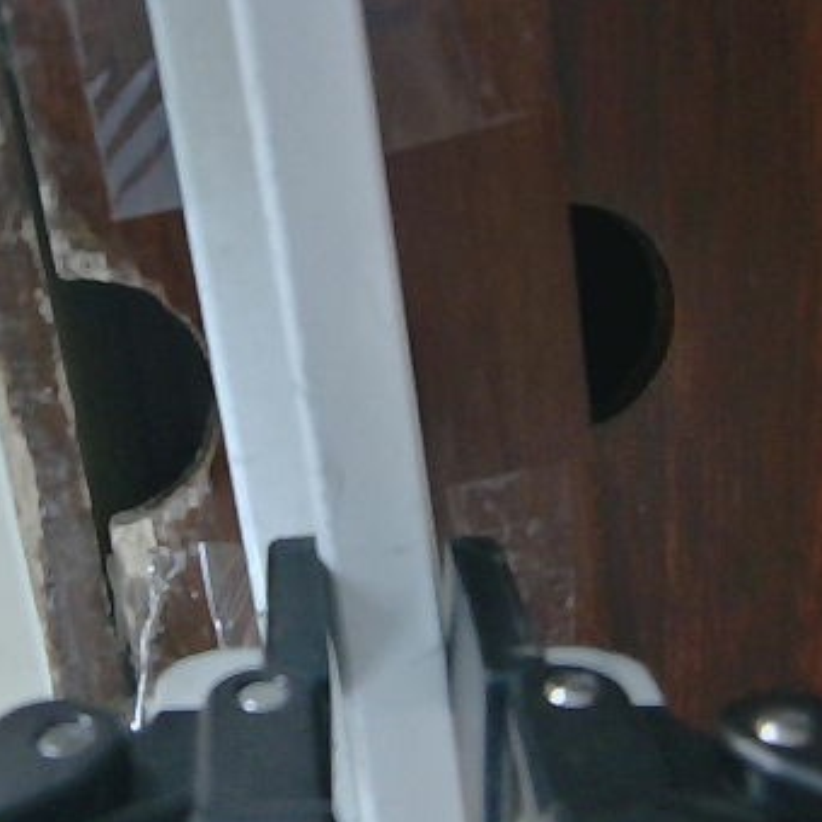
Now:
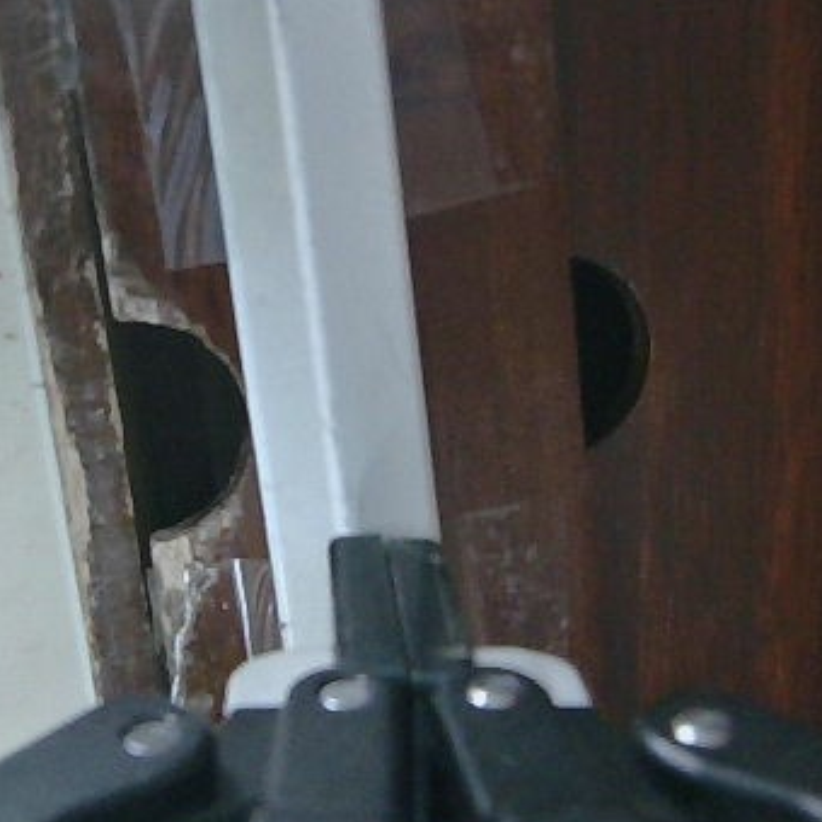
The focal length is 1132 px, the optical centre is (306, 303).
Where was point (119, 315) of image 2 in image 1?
[64, 273]
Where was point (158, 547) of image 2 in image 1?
[118, 532]
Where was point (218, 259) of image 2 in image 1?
[172, 205]
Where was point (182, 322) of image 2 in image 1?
[135, 279]
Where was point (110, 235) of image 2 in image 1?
[48, 182]
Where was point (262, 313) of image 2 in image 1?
[221, 275]
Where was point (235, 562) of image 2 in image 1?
[202, 546]
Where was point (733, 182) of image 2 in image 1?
[766, 114]
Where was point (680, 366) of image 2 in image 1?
[707, 326]
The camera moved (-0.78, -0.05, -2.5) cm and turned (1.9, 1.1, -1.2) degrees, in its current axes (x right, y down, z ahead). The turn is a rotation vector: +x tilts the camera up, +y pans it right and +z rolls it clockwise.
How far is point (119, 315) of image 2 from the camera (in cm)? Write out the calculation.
In image 1: (64, 273)
Lens distortion: small
Without the rotation = (64, 273) rotated by (-1.9, -1.1, 1.2) degrees = (42, 305)
Shift in x = 42 − 119 = -77 px
Pixels from centre = 42 − 306 = -264 px
Depth = (focal length × move right − pixels from centre × move ahead) ÷ shift = (1132 × (-0.78) − (-264) × (-2.5)) ÷ (-77) = (-882.96 − 660) ÷ (-77) = -1542.96 ÷ (-77) = 20.0 cm
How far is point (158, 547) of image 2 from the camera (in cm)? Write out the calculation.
In image 1: (118, 532)
Lens distortion: small
Without the rotation = (118, 532) rotated by (-1.9, -1.1, 1.2) degrees = (89, 568)
Shift in x = 89 − 158 = -69 px
Pixels from centre = 89 − 306 = -217 px
Depth = (focal length × move right − pixels from centre × move ahead) ÷ shift = (1132 × (-0.78) − (-217) × (-2.5)) ÷ (-69) = (-882.96 − 542.5) ÷ (-69) = -1425.46 ÷ (-69) = 20.7 cm
